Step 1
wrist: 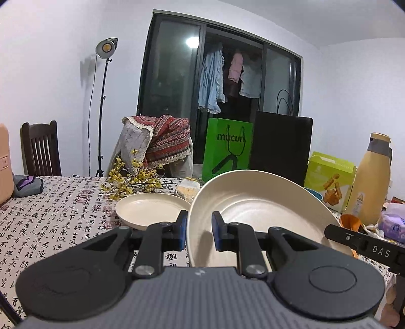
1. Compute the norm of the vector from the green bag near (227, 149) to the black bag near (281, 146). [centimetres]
23.4 centimetres
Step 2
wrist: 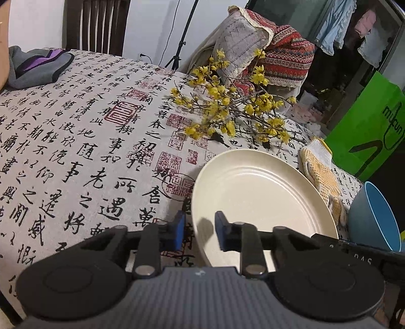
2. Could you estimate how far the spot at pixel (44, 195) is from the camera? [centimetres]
13.5 centimetres
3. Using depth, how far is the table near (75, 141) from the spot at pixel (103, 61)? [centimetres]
27.9 centimetres
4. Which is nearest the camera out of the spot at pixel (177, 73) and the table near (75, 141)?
The table near (75, 141)
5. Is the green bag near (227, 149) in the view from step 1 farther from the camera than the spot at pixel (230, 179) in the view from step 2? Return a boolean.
True
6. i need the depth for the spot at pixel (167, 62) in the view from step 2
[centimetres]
142.6 centimetres
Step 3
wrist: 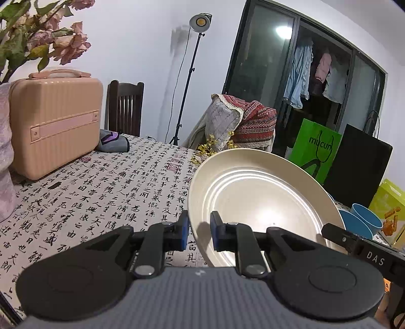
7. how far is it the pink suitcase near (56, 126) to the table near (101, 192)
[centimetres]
20.2 centimetres
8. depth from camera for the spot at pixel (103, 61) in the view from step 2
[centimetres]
34.6 centimetres
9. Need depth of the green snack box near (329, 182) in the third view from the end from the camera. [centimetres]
62.6 centimetres
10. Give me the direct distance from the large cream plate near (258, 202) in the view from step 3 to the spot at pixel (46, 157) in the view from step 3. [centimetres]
46.3 centimetres
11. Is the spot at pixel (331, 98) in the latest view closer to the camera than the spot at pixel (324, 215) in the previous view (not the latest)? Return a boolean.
False
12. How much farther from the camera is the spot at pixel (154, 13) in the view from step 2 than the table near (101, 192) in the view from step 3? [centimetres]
61.3 centimetres
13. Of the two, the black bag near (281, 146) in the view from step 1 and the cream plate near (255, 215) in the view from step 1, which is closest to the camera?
The cream plate
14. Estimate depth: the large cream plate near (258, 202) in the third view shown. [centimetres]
20.4 centimetres
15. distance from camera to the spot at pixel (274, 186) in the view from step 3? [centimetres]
22.7 centimetres
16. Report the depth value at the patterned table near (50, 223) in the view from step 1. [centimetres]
34.4 centimetres
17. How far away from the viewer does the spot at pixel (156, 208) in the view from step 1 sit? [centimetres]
51.9 centimetres
